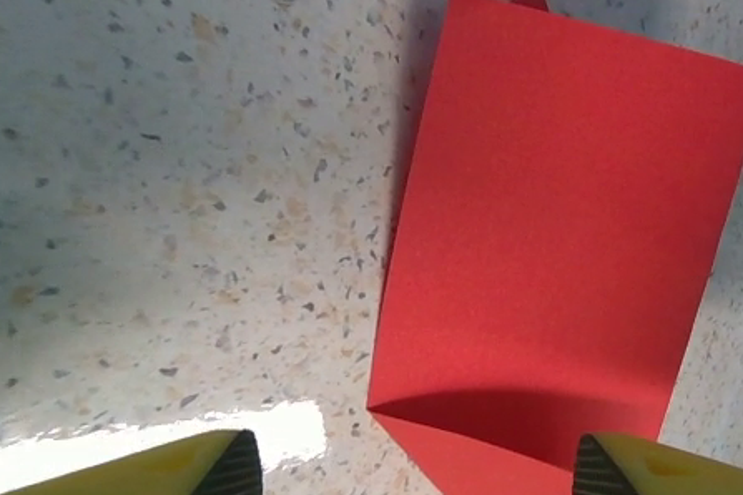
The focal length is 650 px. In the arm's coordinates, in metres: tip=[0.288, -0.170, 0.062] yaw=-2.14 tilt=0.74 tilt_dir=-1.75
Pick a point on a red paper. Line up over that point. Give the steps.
Red paper: pixel (575, 166)
Where the gripper would land: (252, 351)
Error right in the image ~ 0.072 m
Error up in the image ~ 0.033 m
Image right, in the arm's axes = (cos(yaw), sin(yaw)) = (cos(-2.14), sin(-2.14)) = (-0.539, -0.842)
Image up, in the arm's axes = (-sin(yaw), cos(yaw)) = (0.842, -0.539)
Move = error right * image right + error up * image up = 0.072 * (-0.539, -0.842) + 0.033 * (0.842, -0.539) = (-0.011, -0.078) m
Target = tip + move = (0.288, -0.170) + (-0.011, -0.078) = (0.277, -0.248) m
Distance to move = sqrt((-0.011)**2 + (-0.078)**2) = 0.079 m
Lined up before moving (within 0.02 m)? 0.079 >= 0.02, so no
